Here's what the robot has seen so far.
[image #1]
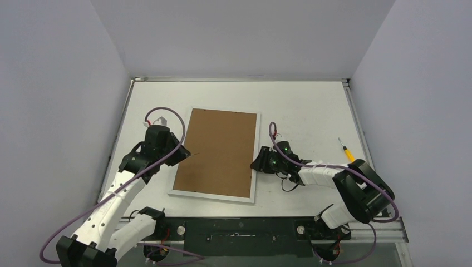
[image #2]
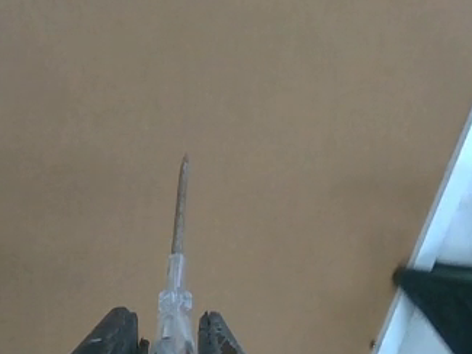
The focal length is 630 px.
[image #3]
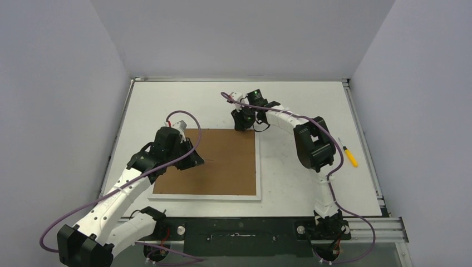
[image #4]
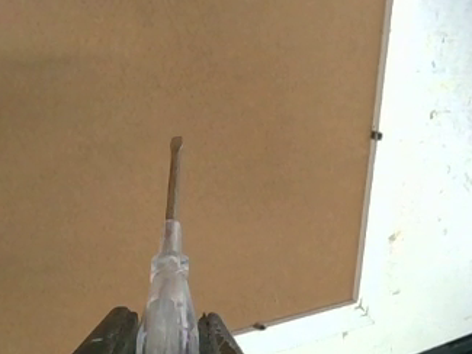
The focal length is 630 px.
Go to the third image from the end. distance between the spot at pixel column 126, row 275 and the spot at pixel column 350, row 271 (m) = 0.145
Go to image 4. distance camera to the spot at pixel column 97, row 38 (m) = 0.253
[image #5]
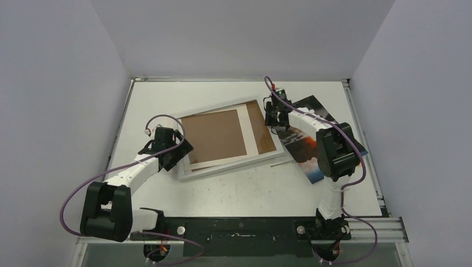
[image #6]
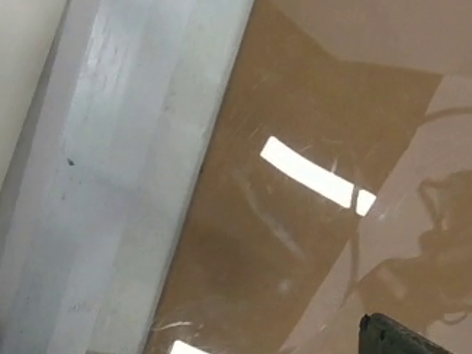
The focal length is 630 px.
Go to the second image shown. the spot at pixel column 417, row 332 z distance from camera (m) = 0.443
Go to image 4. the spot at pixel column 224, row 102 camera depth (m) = 0.294
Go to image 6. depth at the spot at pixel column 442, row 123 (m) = 0.212
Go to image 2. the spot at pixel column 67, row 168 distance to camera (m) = 0.278
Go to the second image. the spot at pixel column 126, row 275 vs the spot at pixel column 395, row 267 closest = spot at pixel column 126, row 275
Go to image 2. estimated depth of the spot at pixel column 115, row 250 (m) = 0.291
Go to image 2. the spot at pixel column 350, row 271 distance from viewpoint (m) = 0.375
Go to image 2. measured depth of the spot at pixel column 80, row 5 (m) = 0.275
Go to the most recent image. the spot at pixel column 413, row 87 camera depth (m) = 0.202
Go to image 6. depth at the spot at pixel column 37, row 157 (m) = 0.142
